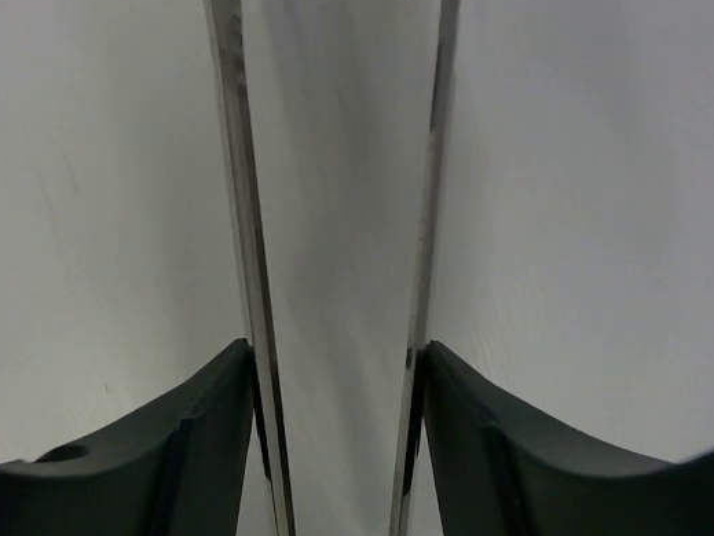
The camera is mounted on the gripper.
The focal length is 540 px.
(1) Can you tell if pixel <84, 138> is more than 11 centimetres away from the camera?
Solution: Yes
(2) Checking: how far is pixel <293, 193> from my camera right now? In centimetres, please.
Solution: 16.9 centimetres
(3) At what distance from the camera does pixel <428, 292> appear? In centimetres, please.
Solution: 17.7 centimetres
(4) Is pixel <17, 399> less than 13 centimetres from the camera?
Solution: No
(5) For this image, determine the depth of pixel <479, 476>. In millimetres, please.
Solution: 90 millimetres
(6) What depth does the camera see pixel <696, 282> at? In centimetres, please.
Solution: 18.3 centimetres
